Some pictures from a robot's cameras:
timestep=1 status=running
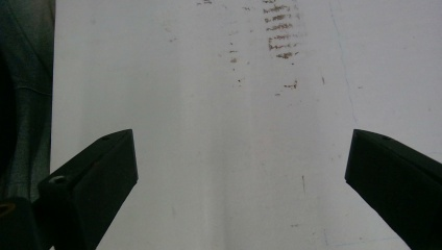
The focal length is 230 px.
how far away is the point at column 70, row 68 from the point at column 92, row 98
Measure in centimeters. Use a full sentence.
A string stretched from the point at column 92, row 98 to the point at column 70, row 68 would measure 4.0 centimeters.

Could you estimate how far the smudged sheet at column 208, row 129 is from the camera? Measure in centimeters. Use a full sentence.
The photo places the smudged sheet at column 208, row 129 at a depth of 22.3 centimeters.

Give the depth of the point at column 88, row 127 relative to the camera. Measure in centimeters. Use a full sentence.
Relative to the camera, the point at column 88, row 127 sits at a depth of 22.0 centimeters.

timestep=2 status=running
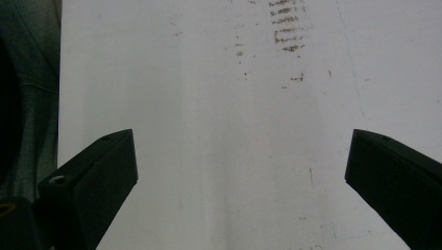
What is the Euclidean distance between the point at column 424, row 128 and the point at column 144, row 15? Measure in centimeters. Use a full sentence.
As the crow flies, the point at column 424, row 128 to the point at column 144, row 15 is 31.2 centimeters.

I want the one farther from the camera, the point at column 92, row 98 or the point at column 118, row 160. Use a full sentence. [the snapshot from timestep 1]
Of the point at column 92, row 98 and the point at column 118, row 160, the more remote from the camera is the point at column 92, row 98.

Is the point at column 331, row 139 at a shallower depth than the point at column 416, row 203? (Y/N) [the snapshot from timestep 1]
N

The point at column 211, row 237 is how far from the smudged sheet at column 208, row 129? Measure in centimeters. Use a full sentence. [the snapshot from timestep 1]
A straight line from the smudged sheet at column 208, row 129 to the point at column 211, row 237 would be 9.9 centimeters long.

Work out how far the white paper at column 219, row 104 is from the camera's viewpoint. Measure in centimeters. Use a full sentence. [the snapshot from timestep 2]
The range from the camera to the white paper at column 219, row 104 is 22.6 centimeters.

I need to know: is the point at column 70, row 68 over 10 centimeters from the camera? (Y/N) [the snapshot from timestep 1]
Y

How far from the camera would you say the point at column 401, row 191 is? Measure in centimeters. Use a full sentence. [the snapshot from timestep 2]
Along the camera's viewing axis, the point at column 401, row 191 is 7.0 centimeters out.

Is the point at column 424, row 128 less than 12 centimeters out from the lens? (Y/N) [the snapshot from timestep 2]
N

